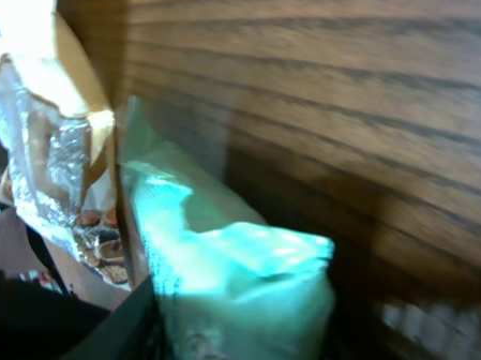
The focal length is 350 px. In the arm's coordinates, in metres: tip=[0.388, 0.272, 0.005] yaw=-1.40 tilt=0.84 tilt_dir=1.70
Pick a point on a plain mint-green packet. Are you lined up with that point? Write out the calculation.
Plain mint-green packet: at (243, 291)
Where the gripper would land if lowered vertically: (243, 293)
Gap right in the picture ≈ 0.014 m
Gap up in the picture ≈ 0.019 m
Picture right, in the arm's axes = (cos(yaw), sin(yaw)) = (cos(-1.40), sin(-1.40)) = (0.170, -0.985)
Picture up, in the arm's axes = (-sin(yaw), cos(yaw)) = (0.985, 0.170)
Move = gap right × picture right + gap up × picture up = 0.014 × (0.170, -0.985) + 0.019 × (0.985, 0.170) = (0.021, -0.011) m
Target = tip + move = (0.388, 0.272) + (0.021, -0.011) = (0.409, 0.261) m
Distance to move = √(0.021² + (-0.011)²) = 0.024 m
Lined up (within 0.02 m)? 0.024 ≥ 0.02, so no
